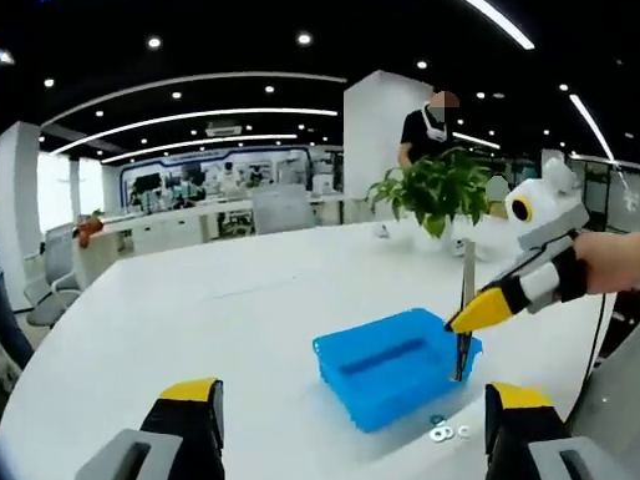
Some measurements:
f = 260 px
**i need the depth for the potted plant located at [436, 188]
Reply in plain English.**
Roughly 25.5 in.

**Could you estimate how far the point at [532, 126] is from the camera? Reply in plain English.**
Approximately 131.7 in.

**how far apart the point at [229, 466] and the container located at [399, 363]
Reply in plain English.**
I get 9.4 in.

**From where this photo was taken, how far away is the person located at [430, 134]? Reply in plain English.**
Roughly 57.5 in from the viewpoint.

**Please identify which of the container located at [399, 363] and the washers located at [442, 435] is nearest the camera. Reply in plain English.**
Pretty sure it's the washers.

**i need the depth for the point at [379, 91]
Reply in plain English.**
About 105.7 in.

**How far would I have to move to get from the person located at [430, 134] to the potted plant located at [436, 188] in a straight line? Reply in plain English.**
About 41.1 in.

**I want to know how far the point at [171, 87] is from the camera. Reply in plain English.**
117.7 in from the camera.

